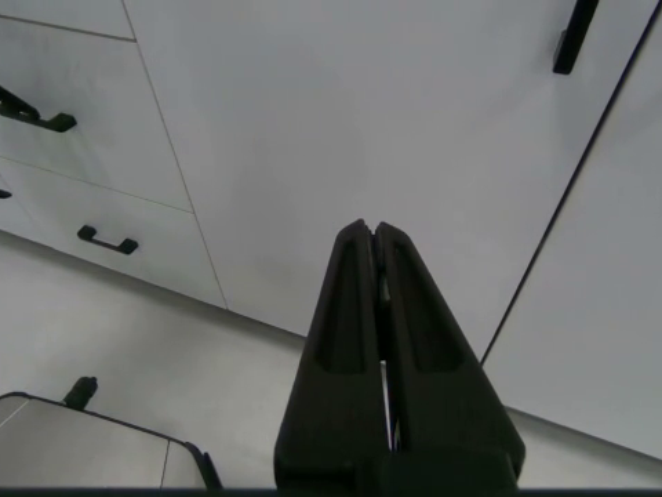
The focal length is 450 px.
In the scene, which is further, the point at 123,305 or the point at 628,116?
the point at 123,305

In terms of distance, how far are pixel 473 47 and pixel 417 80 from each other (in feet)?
0.155

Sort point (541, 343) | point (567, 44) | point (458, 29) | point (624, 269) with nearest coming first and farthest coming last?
point (567, 44) < point (458, 29) < point (624, 269) < point (541, 343)

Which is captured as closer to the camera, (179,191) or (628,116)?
(628,116)

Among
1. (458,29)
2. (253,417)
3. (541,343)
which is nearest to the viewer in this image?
(458,29)

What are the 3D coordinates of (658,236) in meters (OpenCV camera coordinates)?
(0.259, -0.009, 0.345)

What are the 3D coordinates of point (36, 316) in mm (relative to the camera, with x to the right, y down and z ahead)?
(-560, 130, 862)

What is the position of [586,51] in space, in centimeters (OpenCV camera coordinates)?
(15.7, -12.1, 27.0)

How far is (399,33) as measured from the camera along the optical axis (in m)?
0.310

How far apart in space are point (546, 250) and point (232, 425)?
21.98 inches

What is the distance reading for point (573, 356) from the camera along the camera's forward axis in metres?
0.503

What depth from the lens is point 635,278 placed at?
38.4 centimetres

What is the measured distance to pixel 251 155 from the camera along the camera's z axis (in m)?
0.455

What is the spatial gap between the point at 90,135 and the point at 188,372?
432 mm

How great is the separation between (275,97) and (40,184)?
0.477 metres

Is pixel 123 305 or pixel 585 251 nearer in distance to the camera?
pixel 585 251

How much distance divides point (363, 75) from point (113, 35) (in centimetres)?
23.2

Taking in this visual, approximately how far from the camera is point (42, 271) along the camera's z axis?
0.933 meters

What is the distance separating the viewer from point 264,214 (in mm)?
523

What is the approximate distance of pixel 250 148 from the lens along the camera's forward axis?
44.9 centimetres

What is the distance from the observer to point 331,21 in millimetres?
320

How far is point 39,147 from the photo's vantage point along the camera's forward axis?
1.949 feet

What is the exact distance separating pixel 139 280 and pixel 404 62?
0.760 meters
